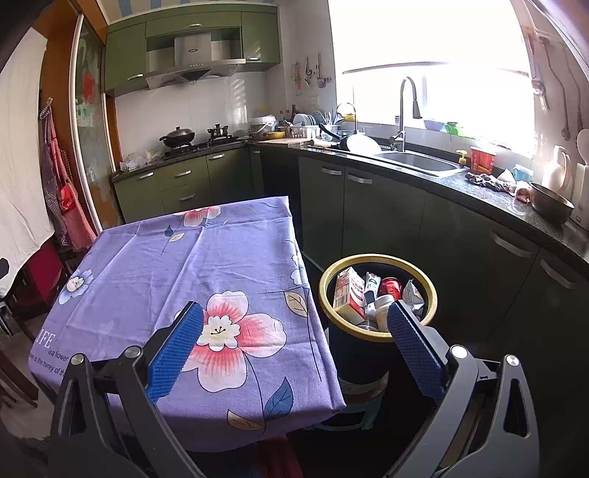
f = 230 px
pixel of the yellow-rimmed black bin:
431,294
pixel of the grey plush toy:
not visible
